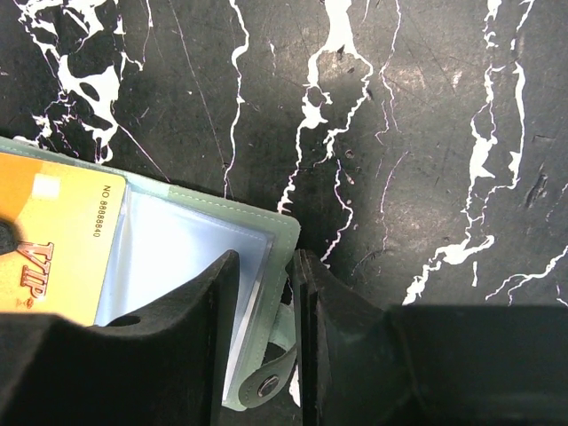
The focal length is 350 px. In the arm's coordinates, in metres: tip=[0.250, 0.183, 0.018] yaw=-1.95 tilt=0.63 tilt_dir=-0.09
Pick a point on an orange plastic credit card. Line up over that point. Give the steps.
Orange plastic credit card: pixel (62, 208)
Where the gripper would land: (267, 252)
Gap right in the picture ≈ -0.081 m
Gap up in the picture ≈ 0.020 m
Picture right, in the arm's axes = (cos(yaw), sin(yaw)) = (cos(-1.95), sin(-1.95)) = (-0.370, -0.929)
Picture up, in the arm's axes = (-sin(yaw), cos(yaw)) = (0.929, -0.370)
Move = gap right · picture right + gap up · picture up = -0.081 · (-0.370, -0.929) + 0.020 · (0.929, -0.370) = (0.049, 0.068) m
Goal = tip + move = (0.250, 0.183) + (0.049, 0.068) = (0.299, 0.251) m
Distance to move = √(0.049² + 0.068²) = 0.084 m
Lined up before moving (within 0.02 m)? 0.084 ≥ 0.02, so no
